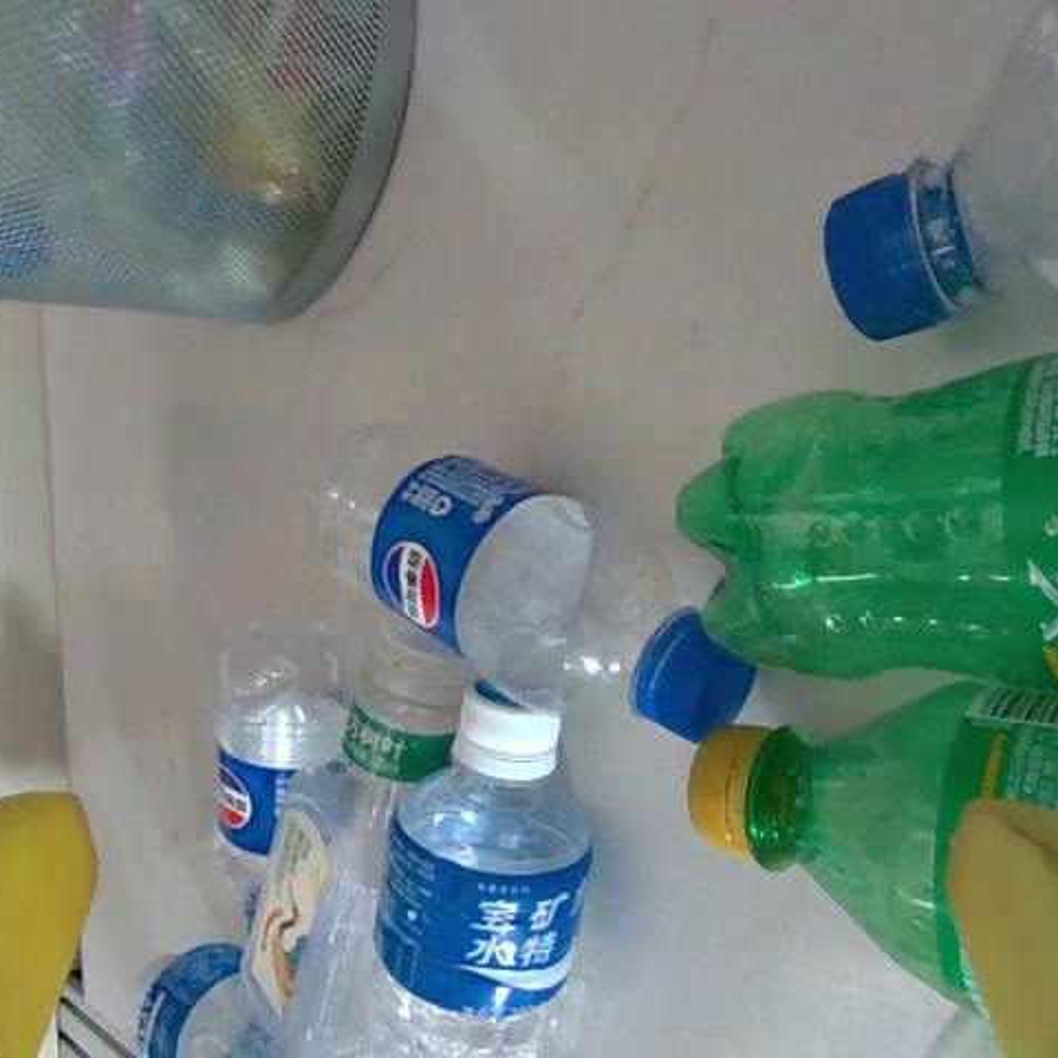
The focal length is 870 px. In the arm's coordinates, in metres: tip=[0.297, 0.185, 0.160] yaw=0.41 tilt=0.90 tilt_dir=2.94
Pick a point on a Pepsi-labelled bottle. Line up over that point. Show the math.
Pepsi-labelled bottle: pixel (470, 574)
Going straight down, the gripper lands at: (907, 707)
Offset right in the picture ~ -0.113 m
Offset up in the picture ~ 0.021 m
Picture right, in the arm's axes = (cos(yaw), sin(yaw)) = (cos(0.41), sin(0.41)) = (0.917, 0.399)
Picture up, in the arm's axes = (-sin(yaw), cos(yaw)) = (-0.399, 0.917)
Move = offset right * picture right + offset up * picture up = -0.113 * (0.917, 0.399) + 0.021 * (-0.399, 0.917) = (-0.112, -0.026) m
New position = tip + move = (0.297, 0.185) + (-0.112, -0.026) = (0.185, 0.159) m
Distance to move = sqrt((-0.112)**2 + (-0.026)**2) = 0.115 m
Already lined up (within 0.02 m)? 0.115 >= 0.02, so no
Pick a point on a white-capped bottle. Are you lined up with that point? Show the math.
White-capped bottle: pixel (481, 882)
Going straight down, the gripper lands at: (907, 707)
Offset right in the picture ~ -0.112 m
Offset up in the picture ~ -0.065 m
Picture right, in the arm's axes = (cos(yaw), sin(yaw)) = (cos(0.41), sin(0.41)) = (0.917, 0.399)
Picture up, in the arm's axes = (-sin(yaw), cos(yaw)) = (-0.399, 0.917)
Move = offset right * picture right + offset up * picture up = -0.112 * (0.917, 0.399) + (-0.065) * (-0.399, 0.917) = (-0.077, -0.104) m
New position = tip + move = (0.297, 0.185) + (-0.077, -0.104) = (0.220, 0.081) m
Distance to move = sqrt((-0.077)**2 + (-0.104)**2) = 0.129 m
Lined up (within 0.02 m)? 0.129 >= 0.02, so no
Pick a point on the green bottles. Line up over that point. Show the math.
Green bottles: pixel (977, 530)
Going straight down, the gripper lands at: (907, 707)
Offset right in the picture ~ 0.018 m
Offset up in the picture ~ 0.034 m
Picture right, in the arm's axes = (cos(yaw), sin(yaw)) = (cos(0.41), sin(0.41)) = (0.917, 0.399)
Picture up, in the arm's axes = (-sin(yaw), cos(yaw)) = (-0.399, 0.917)
Move = offset right * picture right + offset up * picture up = 0.018 * (0.917, 0.399) + 0.034 * (-0.399, 0.917) = (0.003, 0.038) m
New position = tip + move = (0.297, 0.185) + (0.003, 0.038) = (0.300, 0.223) m
Distance to move = sqrt(0.003**2 + 0.038**2) = 0.038 m
Already lined up (within 0.02 m)? 0.038 >= 0.02, so no
